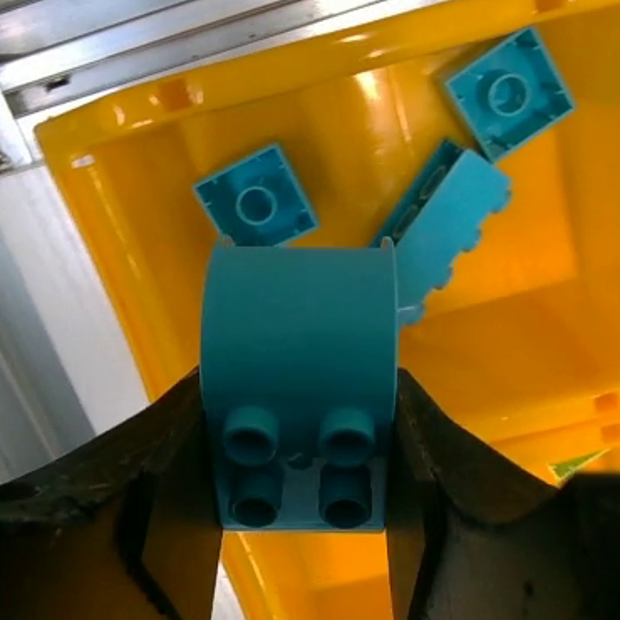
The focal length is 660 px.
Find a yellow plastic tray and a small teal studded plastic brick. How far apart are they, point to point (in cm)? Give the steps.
Yellow plastic tray: at (577, 320), depth ≈ 22.5 cm
Small teal studded plastic brick: at (257, 203), depth ≈ 22.2 cm
Offset across the image ≈ 11.6 cm
Depth offset = 22.5 - 22.2 = 0.3 cm
Total distance = sqrt(offset across the image^2 + depth offset^2) = sqrt(11.6^2 + 0.3^2) = 11.6 cm
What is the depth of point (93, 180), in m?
0.19
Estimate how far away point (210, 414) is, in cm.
11.1
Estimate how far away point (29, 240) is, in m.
0.24
